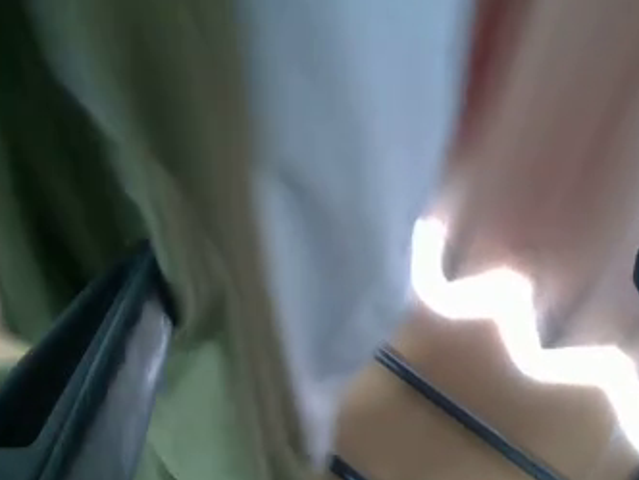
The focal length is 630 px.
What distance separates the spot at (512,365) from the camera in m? 0.856 metres
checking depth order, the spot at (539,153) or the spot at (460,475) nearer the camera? the spot at (539,153)
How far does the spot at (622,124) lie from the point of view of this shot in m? 0.560 metres
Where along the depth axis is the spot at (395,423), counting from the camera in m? 0.824 metres
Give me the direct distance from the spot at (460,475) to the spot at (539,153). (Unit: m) 0.423 metres
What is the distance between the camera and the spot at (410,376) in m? 0.853 metres
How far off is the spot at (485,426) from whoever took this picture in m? 0.813 metres
